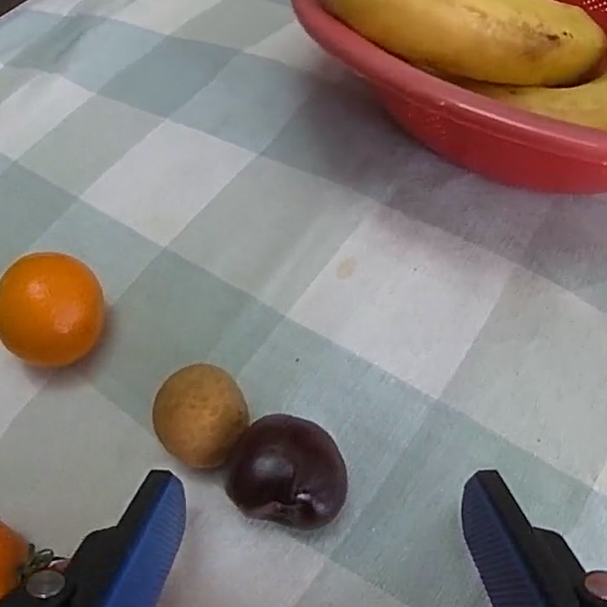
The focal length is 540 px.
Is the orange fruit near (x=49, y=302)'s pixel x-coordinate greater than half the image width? no
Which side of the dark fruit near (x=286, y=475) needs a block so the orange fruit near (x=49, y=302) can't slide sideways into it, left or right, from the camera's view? left
